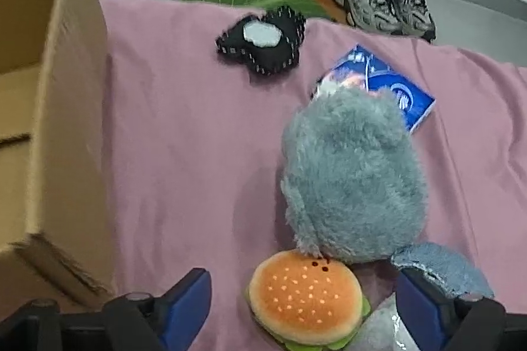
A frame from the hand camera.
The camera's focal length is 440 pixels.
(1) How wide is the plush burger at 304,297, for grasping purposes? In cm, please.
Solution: 6 centimetres
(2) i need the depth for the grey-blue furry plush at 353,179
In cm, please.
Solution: 19 centimetres
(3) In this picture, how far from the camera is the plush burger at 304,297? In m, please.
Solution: 0.20 metres
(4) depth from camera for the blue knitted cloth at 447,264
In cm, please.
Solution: 21 centimetres
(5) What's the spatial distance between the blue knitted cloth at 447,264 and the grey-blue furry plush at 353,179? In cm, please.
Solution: 7 centimetres
